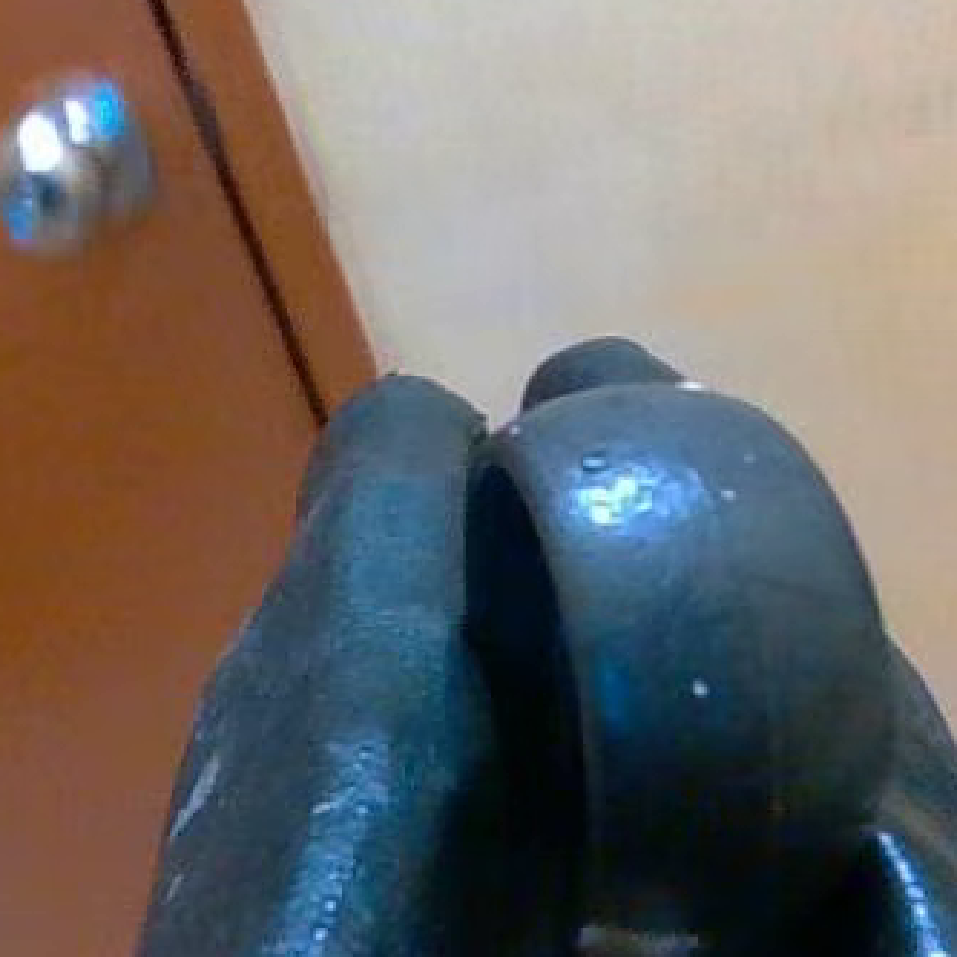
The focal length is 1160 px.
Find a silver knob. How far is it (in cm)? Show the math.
Location: (67, 162)
Opposite edges: (31, 103), (101, 225)
Apparent size = √((101 - 31)² + (225 - 103)²) = 141 px
True size ≈ 6.6 cm
Distance from the camera = focal length · true size / apparent size = 1160 · 6.6 / 141 = 54.3 cm
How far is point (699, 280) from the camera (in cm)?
48.9
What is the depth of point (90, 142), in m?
0.561
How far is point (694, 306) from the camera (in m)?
0.495
